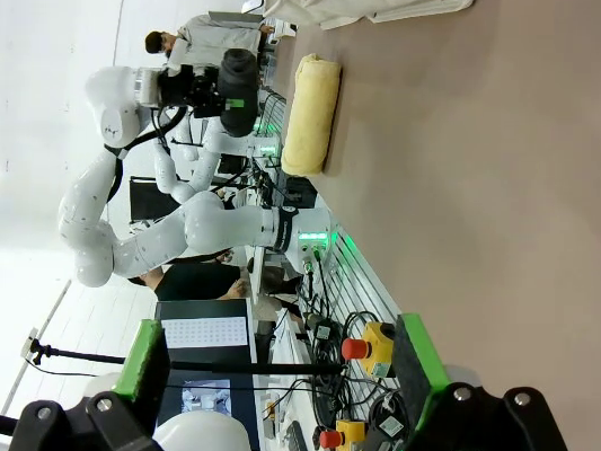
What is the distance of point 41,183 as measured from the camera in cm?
409.9

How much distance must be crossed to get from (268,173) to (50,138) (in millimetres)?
3272

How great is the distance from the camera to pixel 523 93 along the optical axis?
0.267 meters

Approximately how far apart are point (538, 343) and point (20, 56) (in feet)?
16.880

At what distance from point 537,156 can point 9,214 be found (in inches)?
205.19

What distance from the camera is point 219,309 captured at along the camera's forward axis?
145.3 cm

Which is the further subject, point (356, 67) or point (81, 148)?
point (81, 148)

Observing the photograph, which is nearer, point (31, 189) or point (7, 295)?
point (7, 295)

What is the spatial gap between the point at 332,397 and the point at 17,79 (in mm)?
4761

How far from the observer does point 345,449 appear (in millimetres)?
756

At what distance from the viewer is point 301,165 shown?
73.4cm

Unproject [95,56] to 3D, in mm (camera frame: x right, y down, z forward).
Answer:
(-2307, -1912, 3966)

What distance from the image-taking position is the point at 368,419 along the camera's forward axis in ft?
2.389

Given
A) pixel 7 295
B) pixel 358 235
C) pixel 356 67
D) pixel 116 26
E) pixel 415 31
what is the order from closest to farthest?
pixel 415 31 < pixel 358 235 < pixel 356 67 < pixel 7 295 < pixel 116 26

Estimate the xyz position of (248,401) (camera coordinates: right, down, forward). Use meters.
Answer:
(-0.167, 0.583, 1.263)

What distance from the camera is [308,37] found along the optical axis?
39.20 inches

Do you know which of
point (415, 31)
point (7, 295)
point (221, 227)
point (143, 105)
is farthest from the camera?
point (7, 295)

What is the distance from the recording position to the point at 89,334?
2.993 meters

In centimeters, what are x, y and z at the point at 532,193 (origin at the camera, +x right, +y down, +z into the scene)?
(16.3, -2.2, 25.6)

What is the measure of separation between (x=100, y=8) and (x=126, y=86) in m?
4.205

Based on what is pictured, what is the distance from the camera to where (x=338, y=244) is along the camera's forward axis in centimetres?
102.9

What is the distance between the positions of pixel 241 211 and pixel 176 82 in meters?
0.407

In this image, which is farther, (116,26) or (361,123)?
(116,26)
